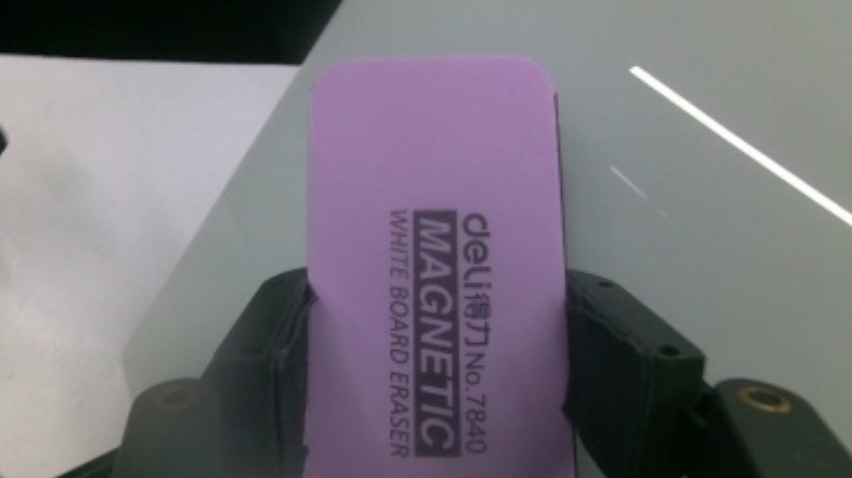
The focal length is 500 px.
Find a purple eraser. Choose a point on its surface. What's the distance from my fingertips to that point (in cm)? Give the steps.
Where the fingertips would meet: at (429, 304), depth ≈ 11.2 cm
Purple eraser: at (439, 435), depth ≈ 8.9 cm
Ahead = object depth - fingertip depth = 8.9 - 11.2 = -2.3 cm
Right of the fingertips ≈ 0.0 cm
Down from the fingertips ≈ 2.2 cm
Total distance = sqrt(ahead^2 + right^2 + down^2) = sqrt((-2.3)^2 + 0.0^2 + 2.2^2) = 3.2 cm
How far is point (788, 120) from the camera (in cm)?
10.7
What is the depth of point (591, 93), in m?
0.132
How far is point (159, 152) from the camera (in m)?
0.372
